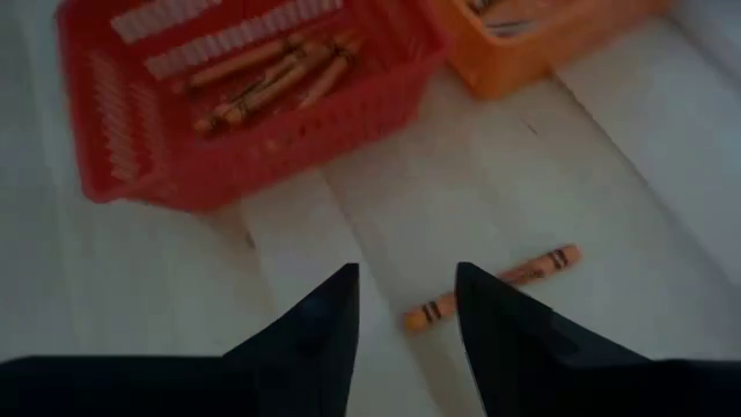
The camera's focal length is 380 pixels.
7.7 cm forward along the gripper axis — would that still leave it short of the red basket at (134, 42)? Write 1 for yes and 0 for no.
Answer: 1
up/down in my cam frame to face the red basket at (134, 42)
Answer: up
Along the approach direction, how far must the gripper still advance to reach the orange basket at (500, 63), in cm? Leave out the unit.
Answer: 7.3
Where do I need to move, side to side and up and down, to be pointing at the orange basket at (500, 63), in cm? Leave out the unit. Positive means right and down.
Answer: (4.2, -5.8)
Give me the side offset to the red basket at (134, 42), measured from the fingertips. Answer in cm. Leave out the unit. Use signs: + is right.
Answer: -13.5
